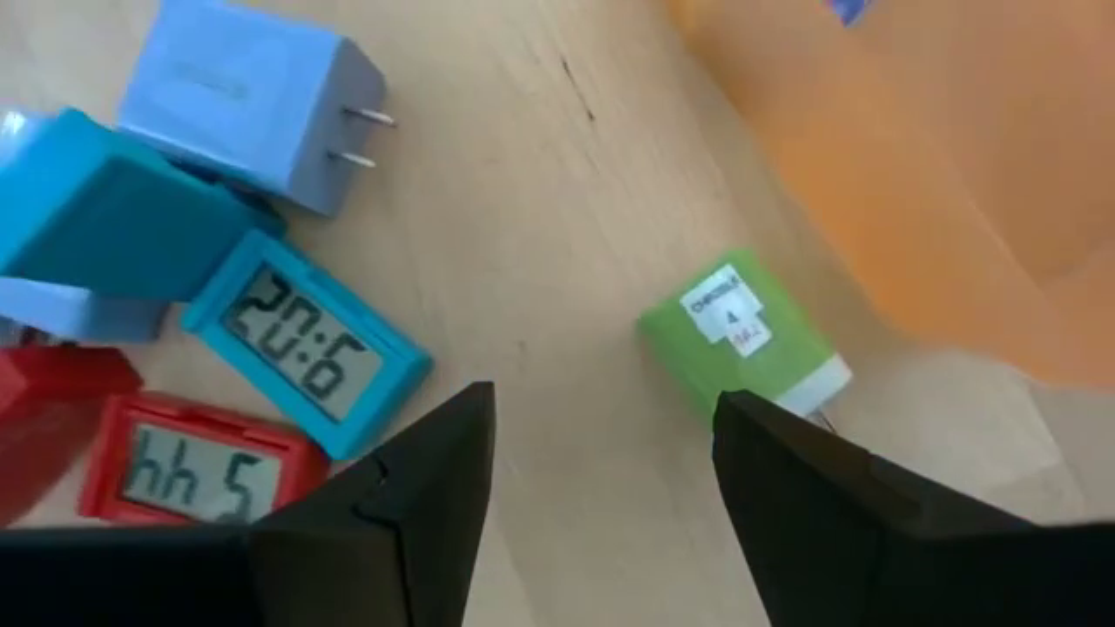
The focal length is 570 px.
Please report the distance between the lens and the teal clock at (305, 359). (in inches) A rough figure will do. Around 6 in.
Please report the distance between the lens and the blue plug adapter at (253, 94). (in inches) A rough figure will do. Around 6 in.
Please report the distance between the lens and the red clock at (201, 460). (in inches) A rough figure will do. Around 6 in.
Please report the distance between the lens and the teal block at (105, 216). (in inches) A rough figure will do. Around 5 in.
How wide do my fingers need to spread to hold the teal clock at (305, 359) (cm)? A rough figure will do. Around 3 cm.
